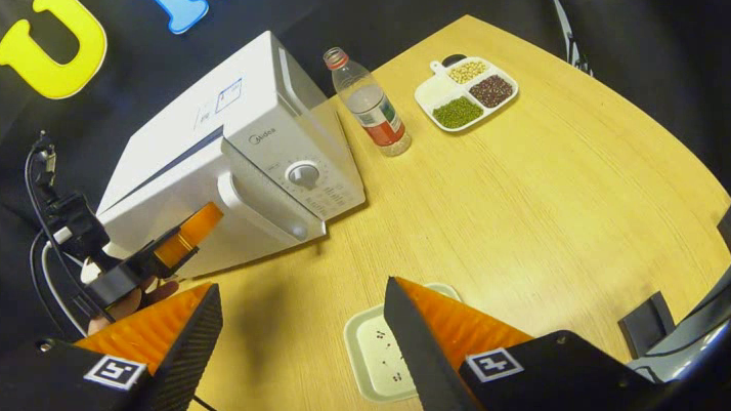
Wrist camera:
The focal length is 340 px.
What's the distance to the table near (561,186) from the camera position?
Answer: approximately 38.3 centimeters
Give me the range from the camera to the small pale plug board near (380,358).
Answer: approximately 37.7 centimeters
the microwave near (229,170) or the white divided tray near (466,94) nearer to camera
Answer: the microwave
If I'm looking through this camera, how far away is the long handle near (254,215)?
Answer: approximately 38.9 centimeters
